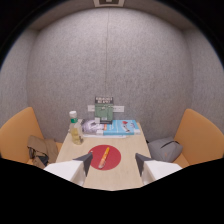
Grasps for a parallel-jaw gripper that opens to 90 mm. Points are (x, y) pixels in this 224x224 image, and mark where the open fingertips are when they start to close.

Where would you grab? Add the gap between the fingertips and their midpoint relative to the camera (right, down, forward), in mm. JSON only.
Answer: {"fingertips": [[101, 157], [108, 158]], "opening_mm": 39, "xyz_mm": [-36, 228, 395]}

